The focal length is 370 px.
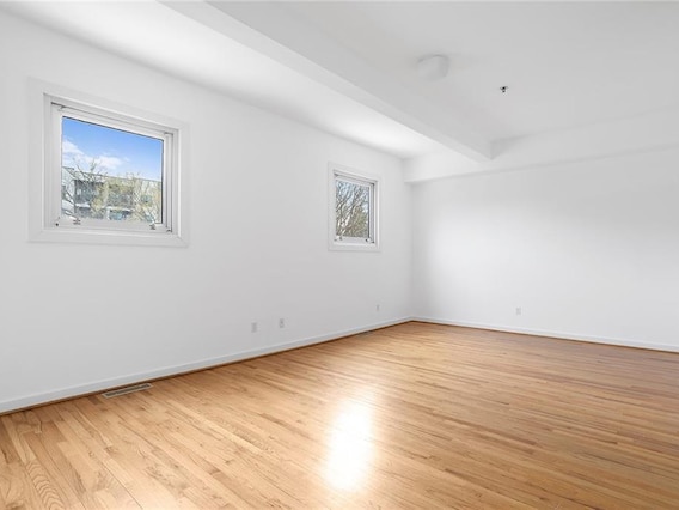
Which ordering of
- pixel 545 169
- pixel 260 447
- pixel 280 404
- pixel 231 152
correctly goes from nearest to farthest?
pixel 260 447 → pixel 280 404 → pixel 231 152 → pixel 545 169

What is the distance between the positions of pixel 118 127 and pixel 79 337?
180 cm

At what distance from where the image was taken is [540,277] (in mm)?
5376

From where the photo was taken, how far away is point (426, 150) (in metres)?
6.10

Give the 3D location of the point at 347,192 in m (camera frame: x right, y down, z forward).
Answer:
(0.13, -0.98, 5.82)

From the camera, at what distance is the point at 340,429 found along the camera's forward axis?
241 cm

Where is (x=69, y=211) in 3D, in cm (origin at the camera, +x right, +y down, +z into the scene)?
(-218, -35, 314)

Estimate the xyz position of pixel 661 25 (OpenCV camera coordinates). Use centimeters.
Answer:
(237, -168, 264)

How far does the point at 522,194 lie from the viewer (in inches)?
220

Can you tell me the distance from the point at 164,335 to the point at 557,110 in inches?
194

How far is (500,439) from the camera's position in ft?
7.22

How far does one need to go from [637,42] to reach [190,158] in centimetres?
400

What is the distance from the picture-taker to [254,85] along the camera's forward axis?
377cm

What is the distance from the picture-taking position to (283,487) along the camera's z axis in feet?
5.83

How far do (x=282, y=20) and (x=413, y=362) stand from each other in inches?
131

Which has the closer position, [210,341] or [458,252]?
[210,341]

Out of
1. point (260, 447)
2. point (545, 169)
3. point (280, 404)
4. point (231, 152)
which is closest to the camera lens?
point (260, 447)

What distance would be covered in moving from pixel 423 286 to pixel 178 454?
5.22 m

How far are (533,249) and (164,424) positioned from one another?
5146 mm

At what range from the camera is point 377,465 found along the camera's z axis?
196cm

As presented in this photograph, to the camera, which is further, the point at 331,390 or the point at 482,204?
the point at 482,204

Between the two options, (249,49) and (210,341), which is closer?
(249,49)

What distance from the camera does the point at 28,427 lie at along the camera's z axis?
2.48 meters
